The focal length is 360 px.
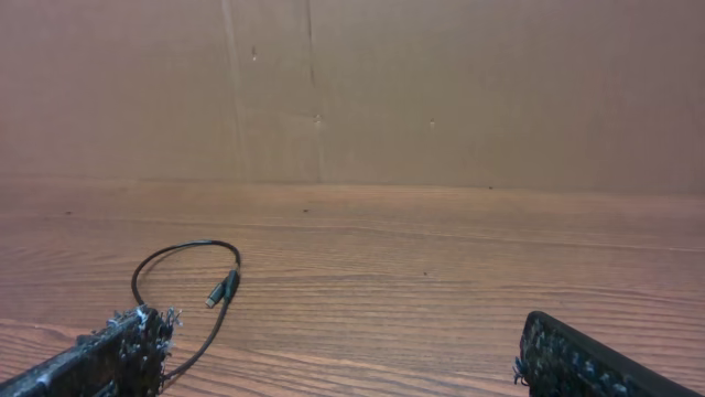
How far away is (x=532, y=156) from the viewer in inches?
22.45

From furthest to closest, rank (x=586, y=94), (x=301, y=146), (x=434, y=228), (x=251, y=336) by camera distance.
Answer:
1. (x=301, y=146)
2. (x=586, y=94)
3. (x=434, y=228)
4. (x=251, y=336)

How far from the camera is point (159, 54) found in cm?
61.4

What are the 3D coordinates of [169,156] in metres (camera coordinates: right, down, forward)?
(-0.350, -0.079, 0.690)

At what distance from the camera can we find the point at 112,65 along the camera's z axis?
25.08 inches

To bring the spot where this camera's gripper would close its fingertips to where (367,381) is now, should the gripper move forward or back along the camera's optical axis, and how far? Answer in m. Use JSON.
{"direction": "forward", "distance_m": 0.191}

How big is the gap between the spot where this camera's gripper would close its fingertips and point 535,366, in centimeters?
4.8

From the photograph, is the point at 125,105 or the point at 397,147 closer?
the point at 397,147

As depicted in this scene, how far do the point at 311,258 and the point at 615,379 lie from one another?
391 mm

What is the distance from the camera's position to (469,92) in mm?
550

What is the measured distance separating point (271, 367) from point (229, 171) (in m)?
0.455

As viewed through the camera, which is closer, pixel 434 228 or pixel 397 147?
pixel 434 228

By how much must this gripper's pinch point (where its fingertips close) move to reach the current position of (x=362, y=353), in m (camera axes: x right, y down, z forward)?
(0.012, 0.101, 0.215)

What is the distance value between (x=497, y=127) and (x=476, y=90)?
0.220 ft

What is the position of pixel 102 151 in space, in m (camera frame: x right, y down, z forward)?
(-0.496, -0.090, 0.713)

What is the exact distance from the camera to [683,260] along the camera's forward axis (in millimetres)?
401

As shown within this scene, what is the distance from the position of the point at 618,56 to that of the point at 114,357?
0.642 m

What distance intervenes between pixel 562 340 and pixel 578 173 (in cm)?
58.6

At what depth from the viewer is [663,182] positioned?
1.800ft

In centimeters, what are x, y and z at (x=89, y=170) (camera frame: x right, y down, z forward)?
(-54.0, -5.5, 73.7)

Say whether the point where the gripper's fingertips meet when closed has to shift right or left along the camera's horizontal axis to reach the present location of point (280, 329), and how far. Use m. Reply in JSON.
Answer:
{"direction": "left", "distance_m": 0.066}

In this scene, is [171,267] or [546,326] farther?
[171,267]

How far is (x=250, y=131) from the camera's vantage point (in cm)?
64.1

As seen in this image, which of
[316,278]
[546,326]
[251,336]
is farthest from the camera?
[316,278]

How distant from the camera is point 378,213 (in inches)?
21.15

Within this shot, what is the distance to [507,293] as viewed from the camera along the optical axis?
36.7 cm

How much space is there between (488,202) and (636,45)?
0.289m
